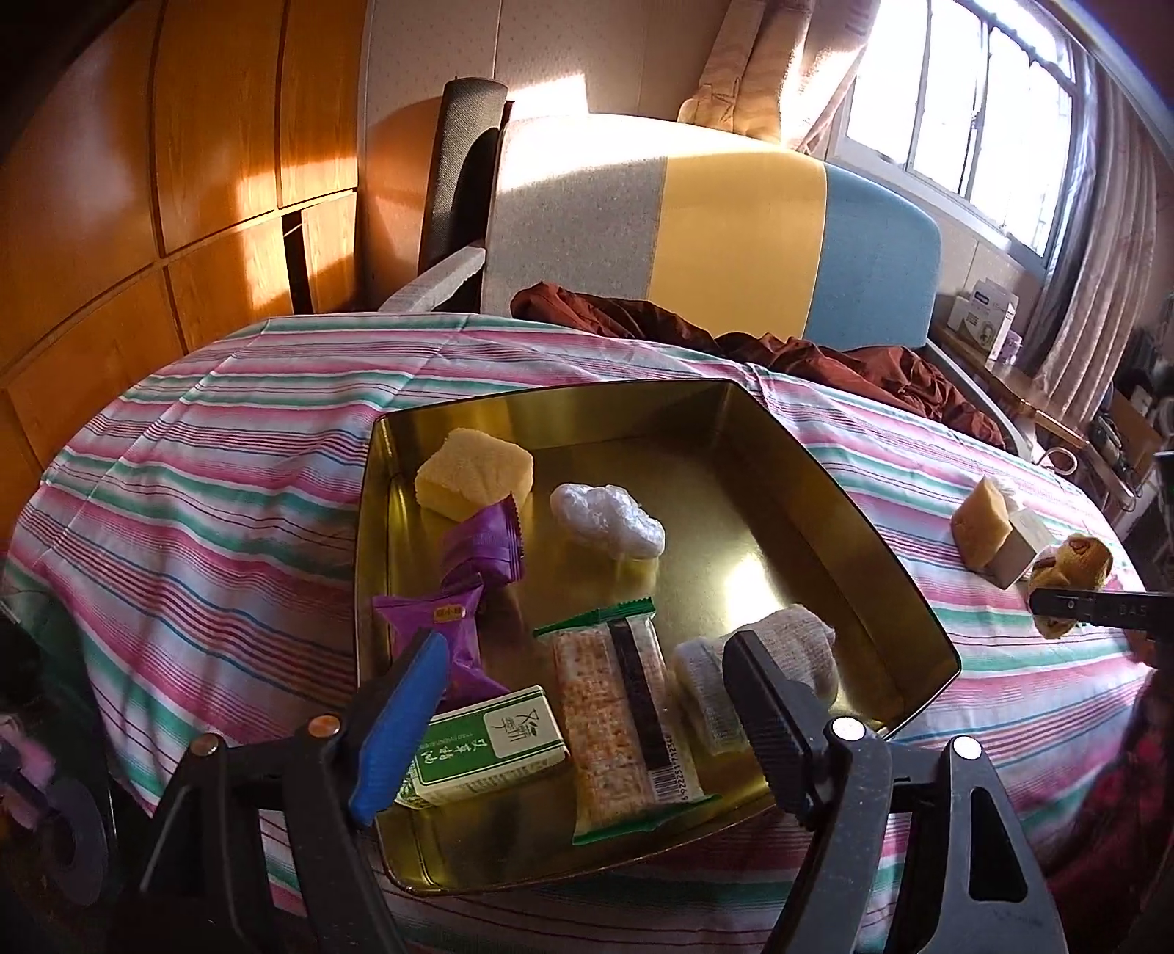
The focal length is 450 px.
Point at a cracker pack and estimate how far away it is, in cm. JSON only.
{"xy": [617, 720], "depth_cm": 17.4}
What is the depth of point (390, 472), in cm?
30.1
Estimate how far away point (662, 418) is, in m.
0.354
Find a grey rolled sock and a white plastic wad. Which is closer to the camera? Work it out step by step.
Grey rolled sock: pixel (800, 646), depth ≈ 17.6 cm
White plastic wad: pixel (606, 518), depth ≈ 24.8 cm
Comparison: 17.6 < 24.8
Answer: grey rolled sock
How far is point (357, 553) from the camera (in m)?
0.193
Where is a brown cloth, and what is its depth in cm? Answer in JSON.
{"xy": [808, 360], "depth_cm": 49.8}
